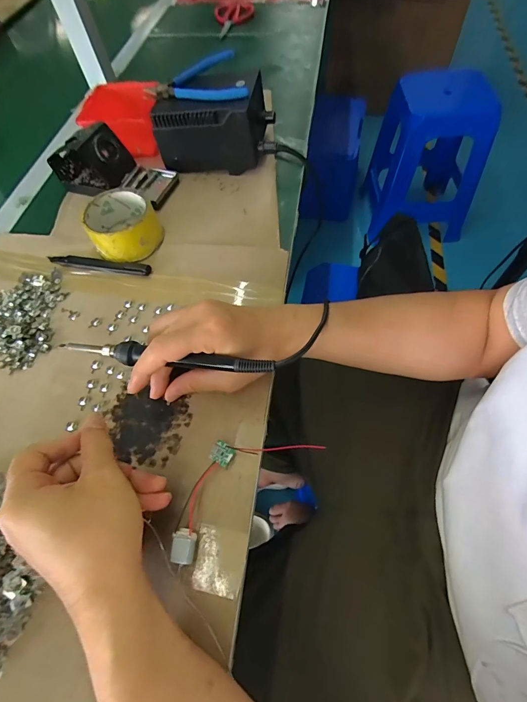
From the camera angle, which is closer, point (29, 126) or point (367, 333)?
point (367, 333)

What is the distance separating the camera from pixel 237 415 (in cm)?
32.9

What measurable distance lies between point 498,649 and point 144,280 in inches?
18.50

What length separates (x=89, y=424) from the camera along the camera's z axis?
0.279 meters

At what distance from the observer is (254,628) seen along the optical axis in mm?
345

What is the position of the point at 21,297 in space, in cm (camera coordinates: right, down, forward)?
(-28.8, -6.4, 41.0)

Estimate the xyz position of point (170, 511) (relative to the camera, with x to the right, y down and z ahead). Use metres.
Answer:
(-0.080, 0.137, 0.296)

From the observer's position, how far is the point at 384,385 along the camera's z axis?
439 mm

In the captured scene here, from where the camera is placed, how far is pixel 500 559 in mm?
278

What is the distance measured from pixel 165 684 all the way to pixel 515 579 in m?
0.257

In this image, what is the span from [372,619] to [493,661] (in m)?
0.121

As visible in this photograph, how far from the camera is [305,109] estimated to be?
0.578m

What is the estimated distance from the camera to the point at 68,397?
35.1 cm

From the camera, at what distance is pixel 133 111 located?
522mm

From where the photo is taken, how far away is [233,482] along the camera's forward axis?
0.305m

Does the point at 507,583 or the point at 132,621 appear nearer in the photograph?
the point at 132,621

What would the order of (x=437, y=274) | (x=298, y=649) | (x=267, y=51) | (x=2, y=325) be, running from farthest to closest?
(x=437, y=274) → (x=267, y=51) → (x=2, y=325) → (x=298, y=649)

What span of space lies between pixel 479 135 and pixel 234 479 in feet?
4.697

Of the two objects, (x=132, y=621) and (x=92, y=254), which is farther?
(x=92, y=254)

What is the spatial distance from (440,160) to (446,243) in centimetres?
37.6

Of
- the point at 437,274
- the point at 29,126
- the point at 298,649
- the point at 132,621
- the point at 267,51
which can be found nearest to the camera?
the point at 132,621

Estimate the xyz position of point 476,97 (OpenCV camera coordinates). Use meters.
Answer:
(0.673, -0.803, 1.076)

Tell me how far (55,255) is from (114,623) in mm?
419
